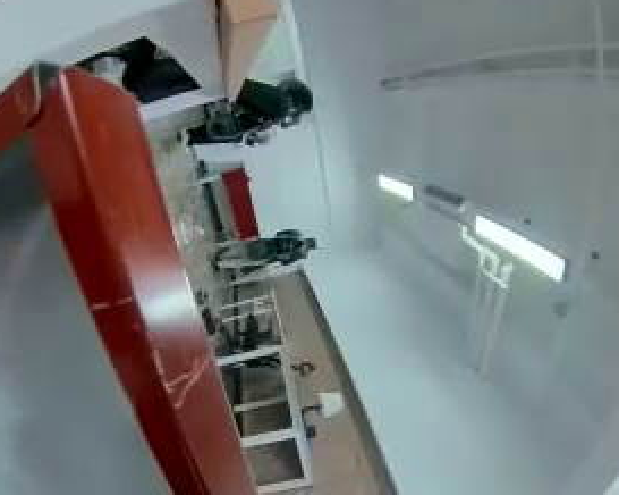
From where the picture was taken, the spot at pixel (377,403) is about 328.5 centimetres away.
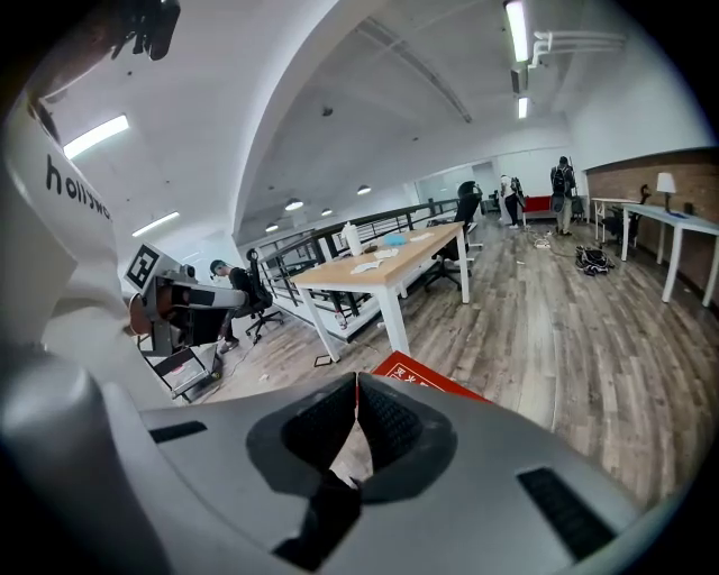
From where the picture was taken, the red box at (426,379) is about 37.5 centimetres away.
